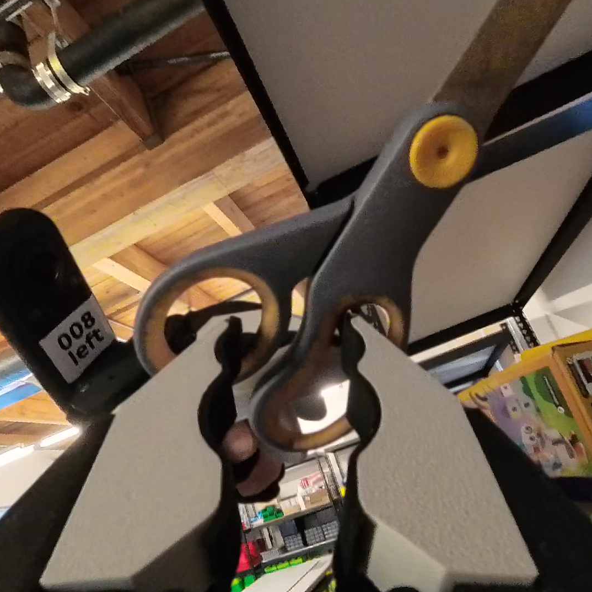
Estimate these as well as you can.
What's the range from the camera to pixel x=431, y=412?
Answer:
~3.6in
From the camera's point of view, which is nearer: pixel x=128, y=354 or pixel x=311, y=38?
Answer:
Pixel x=128, y=354
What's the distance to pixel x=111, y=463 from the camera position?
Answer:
~3.1in
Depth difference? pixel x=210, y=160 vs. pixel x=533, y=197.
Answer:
~50.1in
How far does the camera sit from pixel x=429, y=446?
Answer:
~3.2in
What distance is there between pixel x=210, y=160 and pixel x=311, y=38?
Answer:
~73.4in
